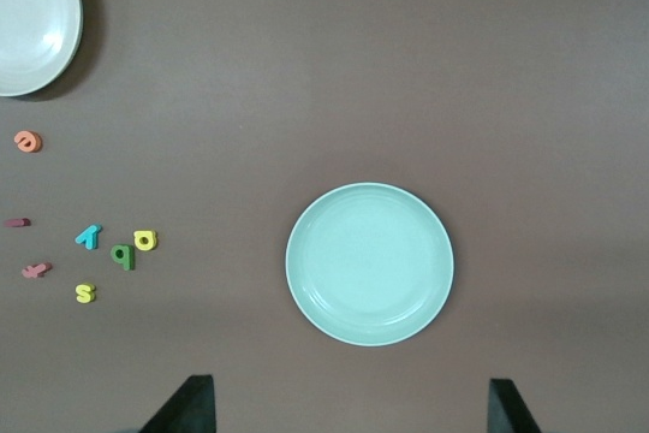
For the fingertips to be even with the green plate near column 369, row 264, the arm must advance 0.40 meters.
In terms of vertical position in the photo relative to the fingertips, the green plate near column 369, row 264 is further up.
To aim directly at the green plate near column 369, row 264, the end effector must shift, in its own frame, down.
